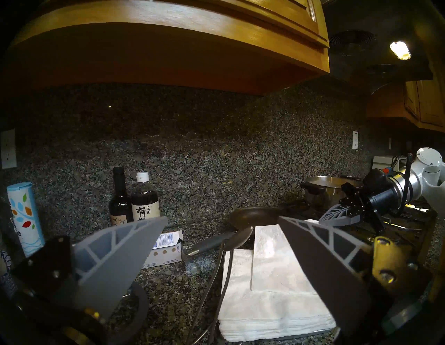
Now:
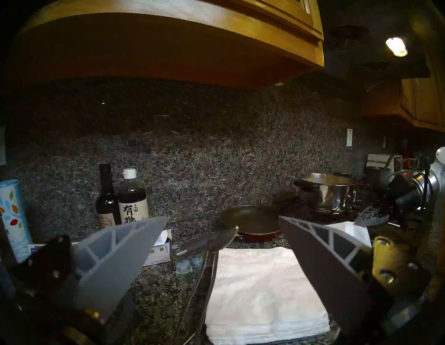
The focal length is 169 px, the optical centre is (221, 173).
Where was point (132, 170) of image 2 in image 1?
[144, 173]
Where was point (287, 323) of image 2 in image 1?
[296, 318]
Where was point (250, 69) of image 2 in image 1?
[258, 75]
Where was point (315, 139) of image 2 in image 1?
[321, 142]
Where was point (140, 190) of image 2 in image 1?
[152, 192]
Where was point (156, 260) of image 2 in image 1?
[167, 260]
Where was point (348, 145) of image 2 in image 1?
[353, 147]
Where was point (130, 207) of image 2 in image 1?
[143, 208]
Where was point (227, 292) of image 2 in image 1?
[239, 290]
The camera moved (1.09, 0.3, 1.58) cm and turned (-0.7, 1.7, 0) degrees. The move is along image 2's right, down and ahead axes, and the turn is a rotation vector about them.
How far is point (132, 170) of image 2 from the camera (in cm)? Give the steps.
Match in image 1: (144, 173)
Lens distortion: small
Corrected for the turn = (144, 173) rotated by (0.7, -1.7, 0) degrees = (138, 171)
Disparity in x = 138 - 132 = 6 px, too small to triangulate
Depth ≈ 39.3 cm
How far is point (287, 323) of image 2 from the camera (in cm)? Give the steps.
Match in image 1: (296, 318)
Lens distortion: too large to triangulate
Depth ≈ 18.2 cm
